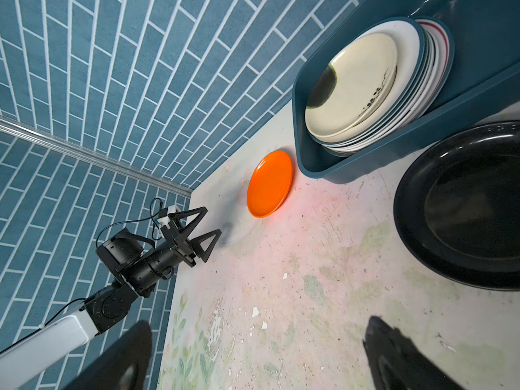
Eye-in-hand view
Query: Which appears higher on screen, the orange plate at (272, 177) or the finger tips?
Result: The orange plate at (272, 177) is higher in the picture.
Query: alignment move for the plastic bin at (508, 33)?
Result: For the TCP to aim directly at the plastic bin, the required in-plane correction is 28.2cm to the right and 13.7cm up.
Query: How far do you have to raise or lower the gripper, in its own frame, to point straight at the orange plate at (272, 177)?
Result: For the arm to point straight at the orange plate at (272, 177), its up/down shift in gripper coordinates is 9.2cm down.
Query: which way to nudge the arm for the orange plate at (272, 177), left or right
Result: Measured against the claw, the orange plate at (272, 177) lies right.
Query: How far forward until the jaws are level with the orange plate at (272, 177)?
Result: The fingertips would draw even with the orange plate at (272, 177) after a forward move of 41.7cm.
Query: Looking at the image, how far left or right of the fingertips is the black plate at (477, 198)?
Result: The left-right offset of the black plate at (477, 198) with respect to the end effector is 22.5cm to the right.
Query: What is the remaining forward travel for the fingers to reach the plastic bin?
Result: Ignoring sideways offset, the plastic bin is ahead of the fingertips along the gripper's pointing direction by 23.1cm.
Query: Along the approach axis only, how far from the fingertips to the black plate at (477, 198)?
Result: The axial distance from the jaws to the black plate at (477, 198) is 13.3cm.
